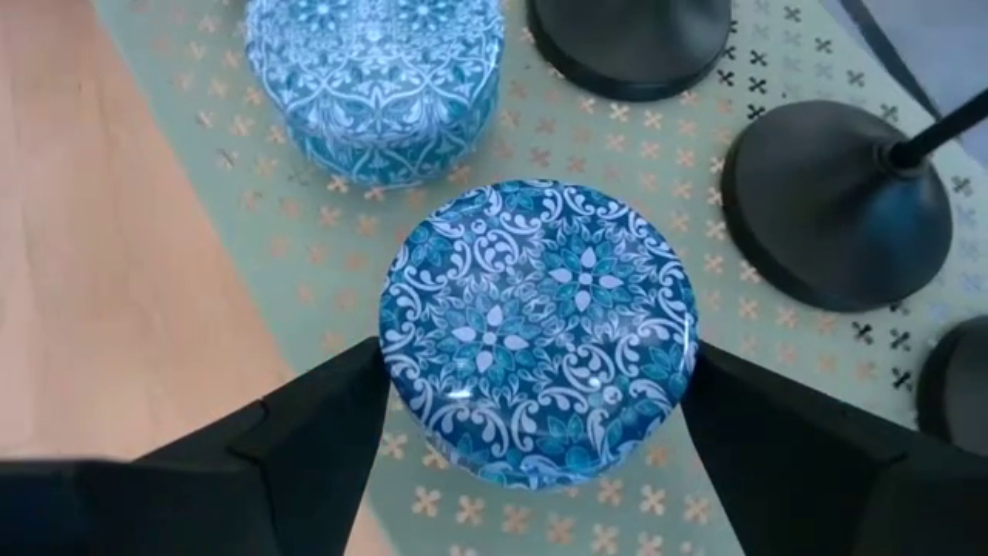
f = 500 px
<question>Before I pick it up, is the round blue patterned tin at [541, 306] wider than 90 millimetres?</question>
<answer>No.</answer>
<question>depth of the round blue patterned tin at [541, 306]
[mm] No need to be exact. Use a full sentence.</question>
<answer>The round blue patterned tin at [541, 306] sits 90 millimetres from the camera.</answer>
